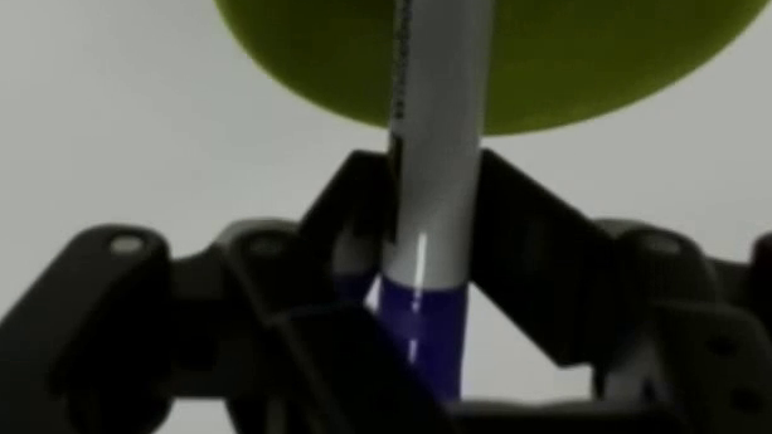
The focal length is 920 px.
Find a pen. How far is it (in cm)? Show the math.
Location: (448, 3)
Edge pixels: (395, 56), (489, 64)
Apparent span = √((489 − 395)² + (64 − 56)²) = 94 px
True span ≈ 1.5 cm
Depth = focal length × true span / apparent span = 920 × 1.5 / 94 = 14.7 cm
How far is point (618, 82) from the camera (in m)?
0.163
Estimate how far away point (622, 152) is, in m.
0.337
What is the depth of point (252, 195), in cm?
37.6
